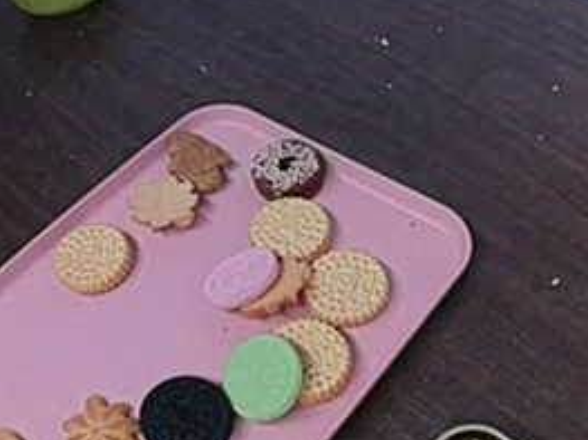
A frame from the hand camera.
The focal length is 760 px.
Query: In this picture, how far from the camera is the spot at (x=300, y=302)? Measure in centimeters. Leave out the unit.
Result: 41.6
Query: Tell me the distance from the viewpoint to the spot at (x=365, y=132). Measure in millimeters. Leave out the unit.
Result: 511
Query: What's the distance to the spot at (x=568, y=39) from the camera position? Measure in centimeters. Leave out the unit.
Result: 56.9
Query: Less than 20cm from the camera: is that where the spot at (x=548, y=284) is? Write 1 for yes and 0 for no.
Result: 0
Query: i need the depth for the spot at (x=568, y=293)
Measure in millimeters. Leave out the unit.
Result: 411
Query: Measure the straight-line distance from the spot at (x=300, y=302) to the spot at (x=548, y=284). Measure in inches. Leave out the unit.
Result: 5.6
